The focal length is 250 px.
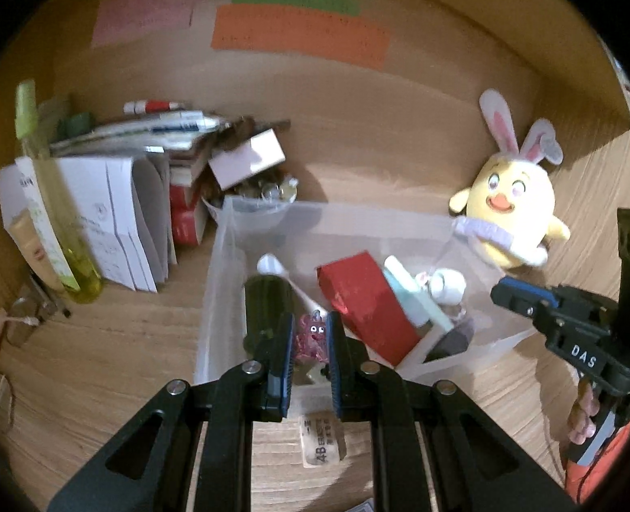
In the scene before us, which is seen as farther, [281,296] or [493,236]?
[493,236]

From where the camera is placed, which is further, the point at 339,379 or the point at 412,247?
the point at 412,247

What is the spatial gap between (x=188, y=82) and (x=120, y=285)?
0.24 metres

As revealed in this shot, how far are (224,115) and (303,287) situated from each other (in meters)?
0.23

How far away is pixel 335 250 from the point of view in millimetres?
256

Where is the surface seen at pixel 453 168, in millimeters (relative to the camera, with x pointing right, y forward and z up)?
(232, 351, 146)

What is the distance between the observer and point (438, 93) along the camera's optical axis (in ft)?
0.87

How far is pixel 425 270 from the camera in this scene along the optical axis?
0.29 metres

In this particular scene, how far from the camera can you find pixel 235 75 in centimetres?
22.2

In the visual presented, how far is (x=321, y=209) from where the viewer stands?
0.22 metres

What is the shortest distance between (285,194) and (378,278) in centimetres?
13.3

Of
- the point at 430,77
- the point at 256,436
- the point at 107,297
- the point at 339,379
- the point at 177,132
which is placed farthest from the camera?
the point at 430,77

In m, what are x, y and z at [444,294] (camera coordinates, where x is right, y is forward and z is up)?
(0.136, 0.234, -0.041)

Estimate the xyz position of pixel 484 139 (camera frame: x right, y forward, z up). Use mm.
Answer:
(289, 316, 197)

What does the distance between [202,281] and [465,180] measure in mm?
436

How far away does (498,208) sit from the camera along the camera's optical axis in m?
0.28

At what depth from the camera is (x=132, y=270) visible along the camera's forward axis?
0.18 m

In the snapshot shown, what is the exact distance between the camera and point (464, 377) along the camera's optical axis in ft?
0.61

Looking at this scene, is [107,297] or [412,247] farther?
[412,247]

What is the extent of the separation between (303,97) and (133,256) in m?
0.25

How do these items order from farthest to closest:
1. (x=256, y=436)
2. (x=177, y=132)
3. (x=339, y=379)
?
(x=177, y=132), (x=256, y=436), (x=339, y=379)

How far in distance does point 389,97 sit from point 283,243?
0.774 ft

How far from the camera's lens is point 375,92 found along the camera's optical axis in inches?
10.31
